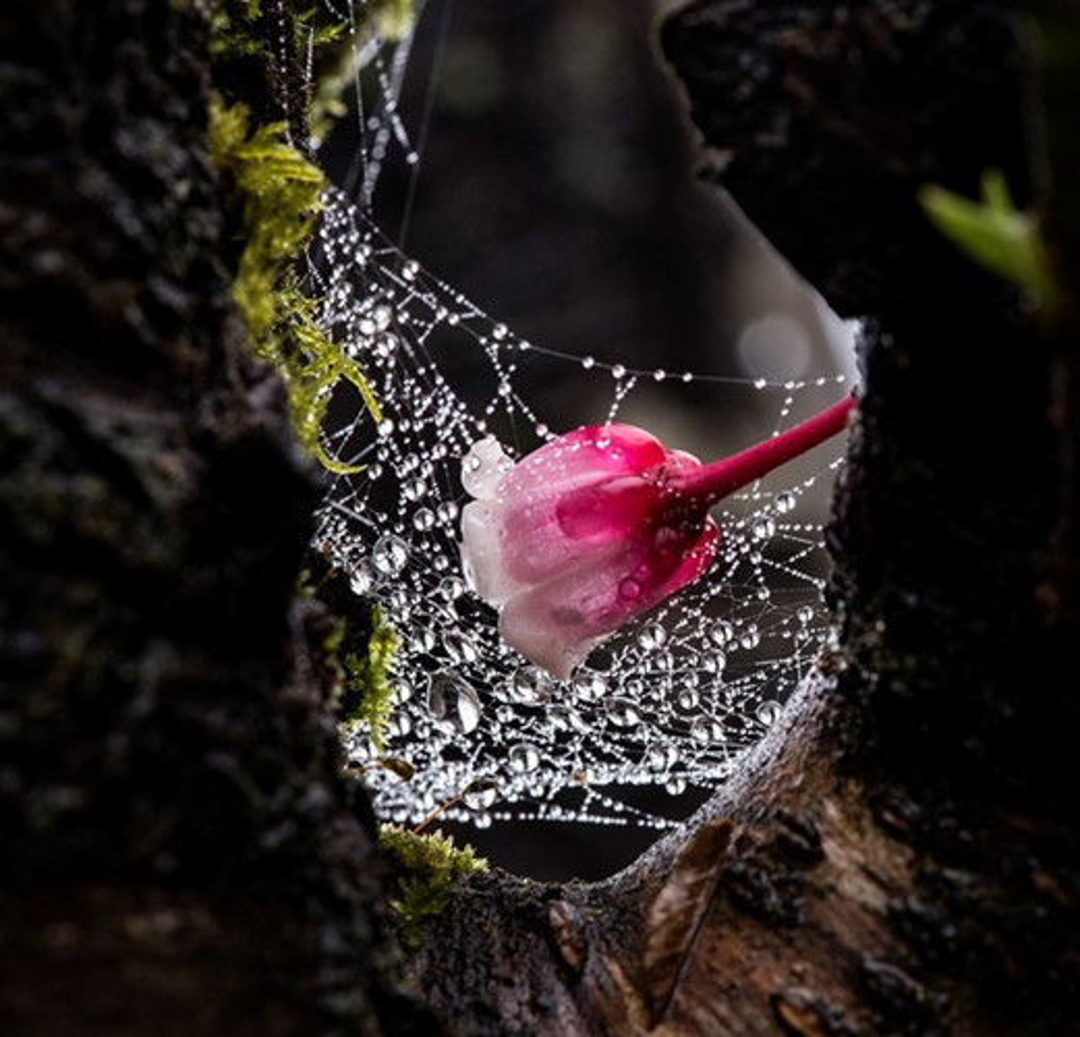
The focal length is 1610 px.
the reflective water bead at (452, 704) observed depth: 6.6 cm.
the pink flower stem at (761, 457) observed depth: 6.1 cm.
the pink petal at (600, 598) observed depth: 6.0 cm.
